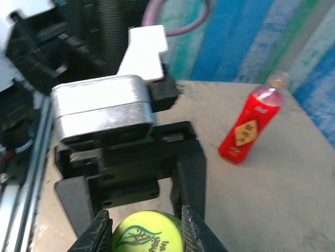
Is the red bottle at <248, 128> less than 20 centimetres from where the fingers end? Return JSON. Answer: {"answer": false}
